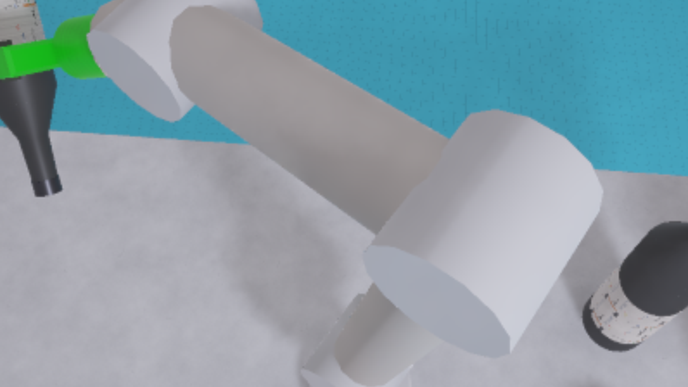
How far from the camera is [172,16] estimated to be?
23.47 inches

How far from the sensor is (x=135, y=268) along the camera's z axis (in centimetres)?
108.2

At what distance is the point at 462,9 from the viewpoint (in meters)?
2.283

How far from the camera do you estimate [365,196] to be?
1.527 ft

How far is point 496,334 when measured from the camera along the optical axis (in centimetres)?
41.2

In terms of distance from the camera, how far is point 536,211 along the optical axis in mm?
413

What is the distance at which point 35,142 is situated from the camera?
81.1cm
